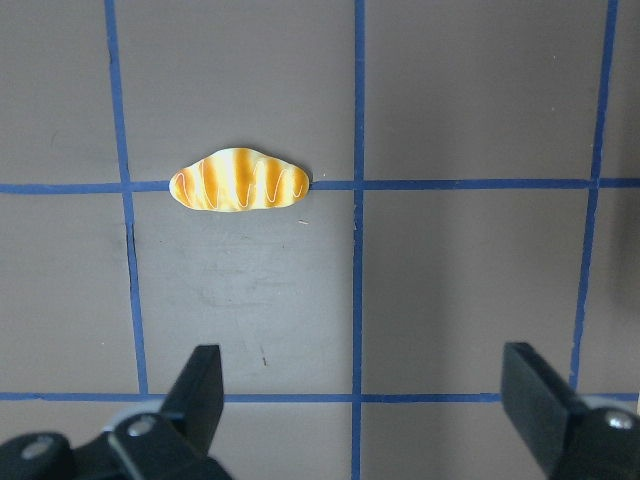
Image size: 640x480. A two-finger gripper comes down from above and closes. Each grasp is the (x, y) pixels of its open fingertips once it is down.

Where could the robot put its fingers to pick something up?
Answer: [[239, 137], [243, 218]]

